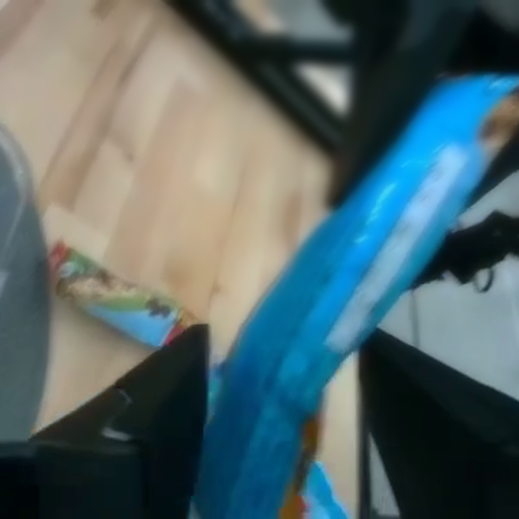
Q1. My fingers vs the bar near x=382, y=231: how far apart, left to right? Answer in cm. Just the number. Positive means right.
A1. 1.7

